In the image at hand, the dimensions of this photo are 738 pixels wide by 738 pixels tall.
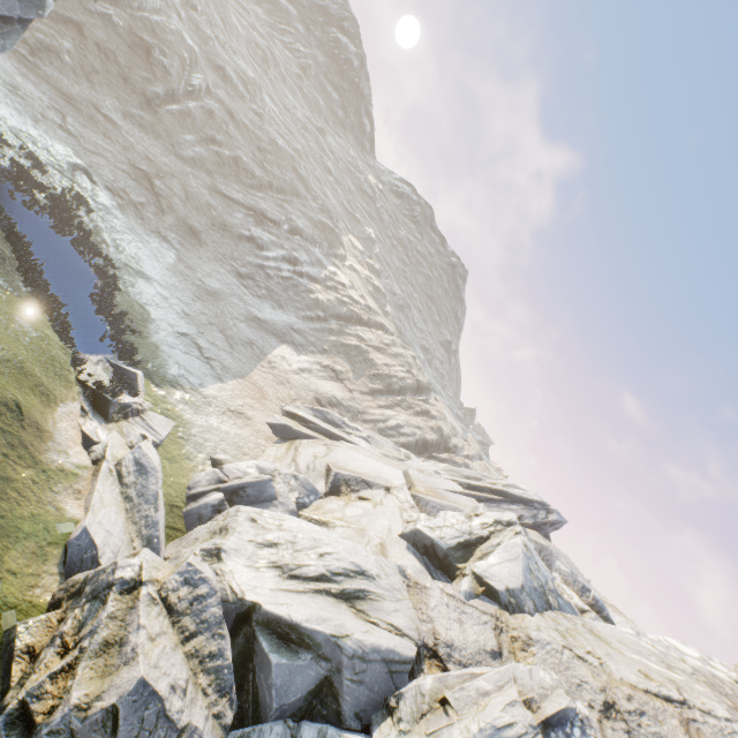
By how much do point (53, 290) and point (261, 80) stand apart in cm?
5857

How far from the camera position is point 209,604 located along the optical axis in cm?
676

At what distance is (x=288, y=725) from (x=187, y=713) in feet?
8.46

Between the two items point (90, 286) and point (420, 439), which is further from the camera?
point (420, 439)

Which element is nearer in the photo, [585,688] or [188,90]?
[585,688]

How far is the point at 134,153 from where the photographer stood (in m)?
23.9

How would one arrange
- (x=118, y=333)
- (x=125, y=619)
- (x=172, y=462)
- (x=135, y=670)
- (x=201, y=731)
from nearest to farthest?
1. (x=135, y=670)
2. (x=201, y=731)
3. (x=125, y=619)
4. (x=172, y=462)
5. (x=118, y=333)

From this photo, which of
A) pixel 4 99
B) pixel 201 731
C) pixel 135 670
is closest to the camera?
pixel 135 670

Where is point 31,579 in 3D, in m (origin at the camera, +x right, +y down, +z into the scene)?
(-5.92, 3.69, 6.47)

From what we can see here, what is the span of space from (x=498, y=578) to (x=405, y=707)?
614cm

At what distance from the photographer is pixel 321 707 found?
24.6 ft

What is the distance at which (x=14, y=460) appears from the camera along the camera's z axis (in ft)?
23.8

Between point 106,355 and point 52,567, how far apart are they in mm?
8311

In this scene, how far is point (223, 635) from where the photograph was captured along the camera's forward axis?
6.68m

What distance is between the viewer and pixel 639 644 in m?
12.5

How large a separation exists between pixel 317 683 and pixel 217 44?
57.2m

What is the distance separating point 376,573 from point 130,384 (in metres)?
10.4

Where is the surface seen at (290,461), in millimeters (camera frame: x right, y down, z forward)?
(-3850, 4524, 17984)

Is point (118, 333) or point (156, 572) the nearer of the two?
point (156, 572)

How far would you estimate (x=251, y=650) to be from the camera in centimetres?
748

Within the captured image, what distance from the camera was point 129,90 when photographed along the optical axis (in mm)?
26266

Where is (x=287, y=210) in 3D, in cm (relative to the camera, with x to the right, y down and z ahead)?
(-891, -1738, 4044)

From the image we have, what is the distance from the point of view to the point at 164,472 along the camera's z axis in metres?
12.1
